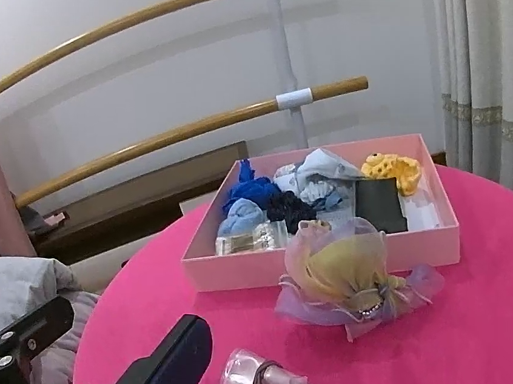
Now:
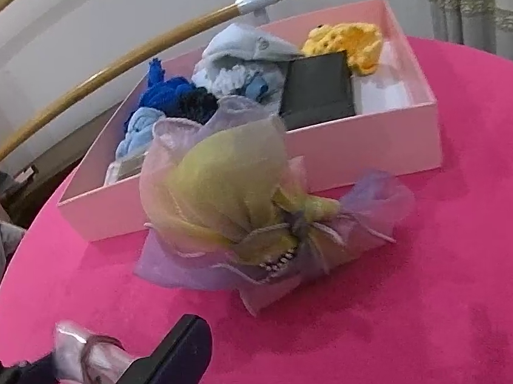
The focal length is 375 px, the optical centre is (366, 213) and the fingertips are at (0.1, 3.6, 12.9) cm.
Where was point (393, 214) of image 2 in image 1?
[432, 288]
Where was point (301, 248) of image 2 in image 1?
[384, 303]
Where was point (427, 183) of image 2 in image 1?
[450, 272]
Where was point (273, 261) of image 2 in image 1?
[367, 309]
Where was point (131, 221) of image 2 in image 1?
[245, 281]
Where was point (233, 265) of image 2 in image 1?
[346, 310]
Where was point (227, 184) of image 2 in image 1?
[350, 265]
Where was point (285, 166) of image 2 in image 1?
[382, 258]
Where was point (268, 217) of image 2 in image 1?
[368, 285]
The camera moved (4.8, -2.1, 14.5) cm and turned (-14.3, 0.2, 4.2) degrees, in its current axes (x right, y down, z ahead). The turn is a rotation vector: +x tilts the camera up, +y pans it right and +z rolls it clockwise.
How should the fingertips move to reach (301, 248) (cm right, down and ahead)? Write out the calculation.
In image 1: (384, 303)
Lens distortion: small
Corrected for the turn = (384, 303) rotated by (14.3, -0.2, -4.2) degrees = (385, 206)
Disparity in x = 385 − 301 = 84 px
Pixels from centre = 385 − 366 = 19 px
Depth = (focal length × move right − pixels from centre × move ahead) / disparity = (375 × 4.8 − 19 × 14.5) / 84 = (1800 − 275.5) / 84 = 1524.5 / 84 = 18.1 cm
Right of the camera = (x − centre x) × depth / focal length = (301 − 366) × 18.1 / 375 = -3.1 cm
Down from the camera = (y − centre y) × depth / focal length = (248 − 213) × 18.1 / 375 = 1.7 cm
From the fingertips = (right, down, depth) − fingertips = (-3.1, 1.7, 18.1) − (0.1, 3.6, 12.9) = (-3.2, -1.9, 5.2) cm
Between the fingers? no
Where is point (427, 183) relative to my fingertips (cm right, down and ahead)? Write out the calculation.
In image 1: (450, 272)
Lens distortion: too large to triangulate
Depth ≈ 22.7 cm
Right of the camera = (x − centre x) × depth / focal length = (427 − 366) × 22.7 / 375 = 3.7 cm
Down from the camera = (y − centre y) × depth / focal length = (183 − 213) × 22.7 / 375 = -1.8 cm
From the fingertips = (right, down, depth) − fingertips = (3.7, -1.8, 22.7) − (0.1, 3.6, 12.9) = (3.6, -5.4, 9.8) cm
Between the fingers? no
